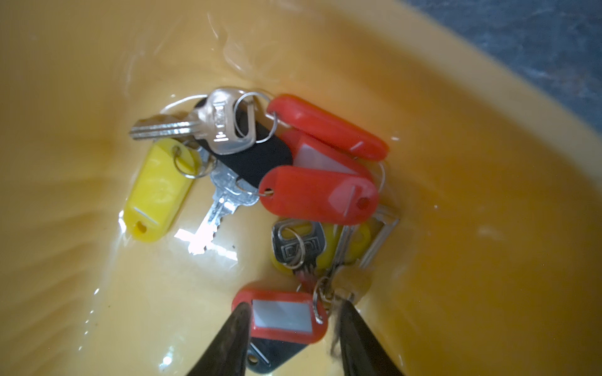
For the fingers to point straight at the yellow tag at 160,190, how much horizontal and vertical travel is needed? Roughly 5.9 cm left and 4.6 cm up.
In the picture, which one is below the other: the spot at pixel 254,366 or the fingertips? The spot at pixel 254,366 appears below the fingertips in the picture.
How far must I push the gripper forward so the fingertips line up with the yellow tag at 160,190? 1.9 cm or so.
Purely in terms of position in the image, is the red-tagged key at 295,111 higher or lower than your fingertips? In the image, the red-tagged key at 295,111 appears higher than the fingertips.
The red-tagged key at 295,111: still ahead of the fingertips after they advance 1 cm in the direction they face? Yes.
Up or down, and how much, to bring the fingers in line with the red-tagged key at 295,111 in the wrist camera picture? 7.6 cm up in the wrist view.
